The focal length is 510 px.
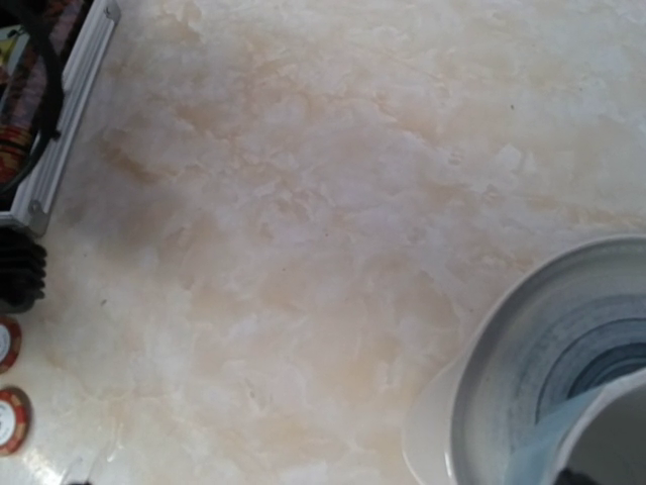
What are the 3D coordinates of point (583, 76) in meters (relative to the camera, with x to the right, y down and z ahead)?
(0.167, -0.105, 0.294)

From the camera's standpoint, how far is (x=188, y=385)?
264 millimetres

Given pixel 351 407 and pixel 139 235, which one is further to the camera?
pixel 139 235

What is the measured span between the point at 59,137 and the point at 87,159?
2.5cm

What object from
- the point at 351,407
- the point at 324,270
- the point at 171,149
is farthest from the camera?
the point at 171,149

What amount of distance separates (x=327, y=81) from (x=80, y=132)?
181 mm

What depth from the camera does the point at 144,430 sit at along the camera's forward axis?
0.848 feet

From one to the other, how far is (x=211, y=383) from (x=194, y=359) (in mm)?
17

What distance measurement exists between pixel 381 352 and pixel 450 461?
67 millimetres

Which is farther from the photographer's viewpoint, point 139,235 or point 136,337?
point 139,235

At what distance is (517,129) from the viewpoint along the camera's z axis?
0.288 m

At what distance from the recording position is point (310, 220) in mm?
288

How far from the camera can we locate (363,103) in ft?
1.027

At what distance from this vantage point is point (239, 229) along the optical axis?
294 mm

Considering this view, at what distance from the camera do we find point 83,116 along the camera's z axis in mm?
354

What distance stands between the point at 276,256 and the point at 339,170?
0.206 ft

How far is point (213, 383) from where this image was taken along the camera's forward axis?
26.2 centimetres

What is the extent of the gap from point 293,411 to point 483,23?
0.272 meters

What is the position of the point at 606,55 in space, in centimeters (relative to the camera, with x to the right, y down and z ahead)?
(18.7, -12.2, 29.7)

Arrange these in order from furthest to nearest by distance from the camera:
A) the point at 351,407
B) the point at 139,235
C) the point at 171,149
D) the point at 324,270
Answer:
the point at 171,149, the point at 139,235, the point at 324,270, the point at 351,407

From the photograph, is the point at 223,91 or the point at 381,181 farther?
the point at 223,91

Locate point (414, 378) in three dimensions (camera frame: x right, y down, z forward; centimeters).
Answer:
(4.7, 6.6, 24.6)

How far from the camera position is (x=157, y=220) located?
0.307 metres
